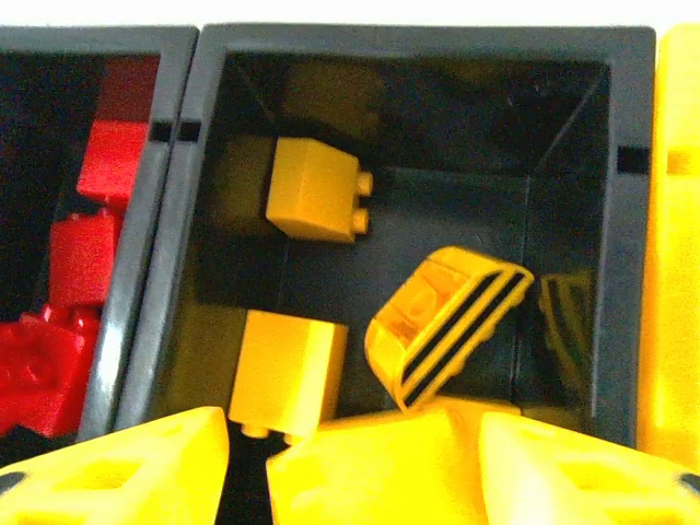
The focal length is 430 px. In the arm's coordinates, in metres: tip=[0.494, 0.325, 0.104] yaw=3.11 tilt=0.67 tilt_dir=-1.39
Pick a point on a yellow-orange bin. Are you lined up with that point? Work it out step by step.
Yellow-orange bin: pixel (675, 272)
Where the gripper would land if lowered vertically: (378, 410)
Gap right in the image ≈ 0.069 m
Gap up in the image ≈ 0.033 m
Image right, in the arm's axes = (cos(yaw), sin(yaw)) = (cos(3.11), sin(3.11)) = (-1.000, 0.032)
Image up, in the arm's axes = (-sin(yaw), cos(yaw)) = (-0.032, -1.000)
Move = gap right × image right + gap up × image up = 0.069 × (-1.000, 0.032) + 0.033 × (-0.032, -1.000) = (-0.070, -0.031) m
New position = tip + move = (0.494, 0.325) + (-0.070, -0.031) = (0.424, 0.294) m
Length of the move = √((-0.070)² + (-0.031)²) = 0.077 m
Lined up (within 0.02 m)? 0.077 ≥ 0.02, so no
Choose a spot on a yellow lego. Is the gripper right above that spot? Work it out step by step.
Yellow lego: pixel (372, 482)
Where the gripper would land if lowered vertically: (378, 410)
Gap right in the image ≈ -0.001 m
Gap up in the image ≈ -0.020 m
Image right, in the arm's axes = (cos(yaw), sin(yaw)) = (cos(3.11), sin(3.11)) = (-1.000, 0.032)
Image up, in the arm's axes = (-sin(yaw), cos(yaw)) = (-0.032, -1.000)
Move = gap right × image right + gap up × image up = -0.001 × (-1.000, 0.032) + (-0.020) × (-0.032, -1.000) = (0.002, 0.020) m
New position = tip + move = (0.494, 0.325) + (0.002, 0.020) = (0.496, 0.345) m
Length of the move = √(0.002² + 0.020²) = 0.02010 m
Lined up (within 0.02 m)? 0.02010 ≥ 0.02, so no
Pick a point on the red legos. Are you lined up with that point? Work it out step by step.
Red legos: pixel (66, 283)
Where the gripper would land if lowered vertically: (378, 410)
Gap right in the image ≈ -0.136 m
Gap up in the image ≈ 0.048 m
Image right, in the arm's axes = (cos(yaw), sin(yaw)) = (cos(3.11), sin(3.11)) = (-1.000, 0.032)
Image up, in the arm's axes = (-sin(yaw), cos(yaw)) = (-0.032, -1.000)
Move = gap right × image right + gap up × image up = -0.136 × (-1.000, 0.032) + 0.048 × (-0.032, -1.000) = (0.134, -0.052) m
New position = tip + move = (0.494, 0.325) + (0.134, -0.052) = (0.628, 0.273) m
Length of the move = √(0.134² + (-0.052)²) = 0.144 m
Lined up (within 0.02 m)? 0.144 ≥ 0.02, so no
